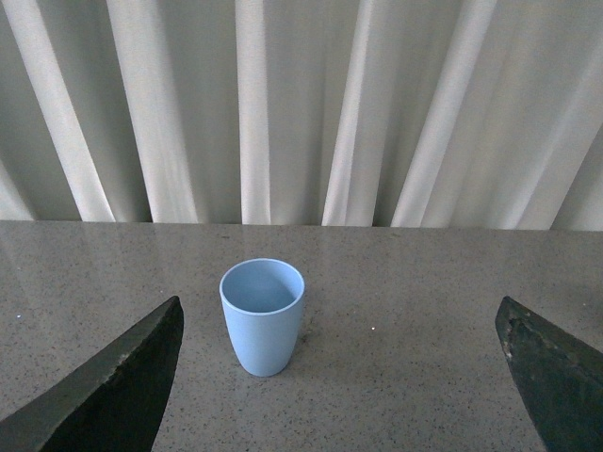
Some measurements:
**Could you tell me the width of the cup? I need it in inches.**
2.7

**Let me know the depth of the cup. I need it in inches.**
12.5

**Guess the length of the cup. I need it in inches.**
4.7

